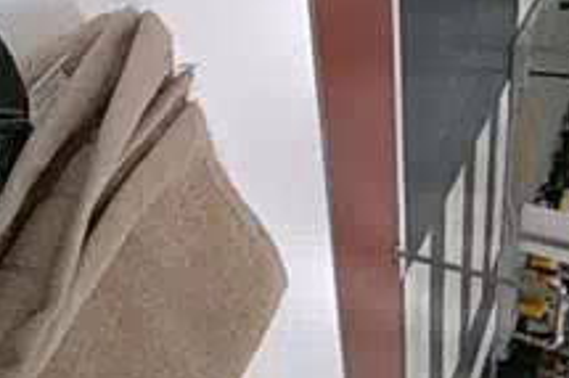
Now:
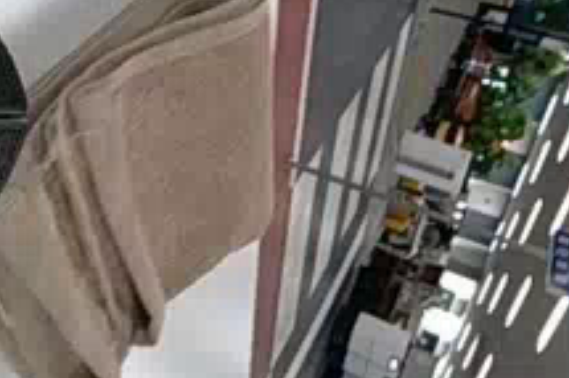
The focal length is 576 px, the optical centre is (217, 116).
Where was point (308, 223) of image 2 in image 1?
[427, 317]
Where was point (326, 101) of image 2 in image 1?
[427, 183]
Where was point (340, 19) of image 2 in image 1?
[429, 97]
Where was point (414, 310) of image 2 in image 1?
out of view
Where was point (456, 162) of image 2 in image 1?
out of view
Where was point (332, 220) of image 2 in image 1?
[455, 312]
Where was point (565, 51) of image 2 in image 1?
out of view
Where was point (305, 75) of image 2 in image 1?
[400, 158]
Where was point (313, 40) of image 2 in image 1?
[403, 122]
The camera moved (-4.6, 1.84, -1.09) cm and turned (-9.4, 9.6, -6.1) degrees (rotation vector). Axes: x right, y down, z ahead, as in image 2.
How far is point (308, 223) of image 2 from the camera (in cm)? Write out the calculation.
In image 1: (427, 317)
Lens distortion: small
Without the rotation = (427, 317) rotated by (9.4, -9.6, 6.1) degrees = (301, 224)
Shift in x = 301 - 308 = -7 px, too small to triangulate
Depth ~ 488.6 cm
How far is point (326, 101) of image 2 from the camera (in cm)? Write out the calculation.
In image 1: (427, 183)
Lens distortion: small
Without the rotation = (427, 183) rotated by (9.4, -9.6, 6.1) degrees = (319, 103)
Shift in x = 319 - 326 = -7 px, too small to triangulate
Depth ~ 424.7 cm
